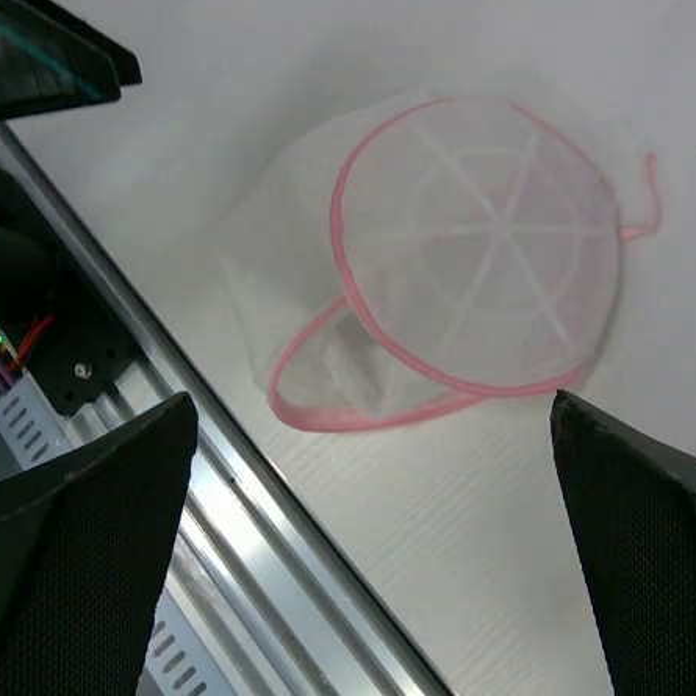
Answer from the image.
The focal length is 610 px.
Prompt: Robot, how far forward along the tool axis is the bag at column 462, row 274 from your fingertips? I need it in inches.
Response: 6.7

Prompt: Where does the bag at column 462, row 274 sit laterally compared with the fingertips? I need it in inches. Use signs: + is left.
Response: -2.0

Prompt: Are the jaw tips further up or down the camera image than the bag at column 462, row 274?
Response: down

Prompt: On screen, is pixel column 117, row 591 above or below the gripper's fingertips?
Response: below

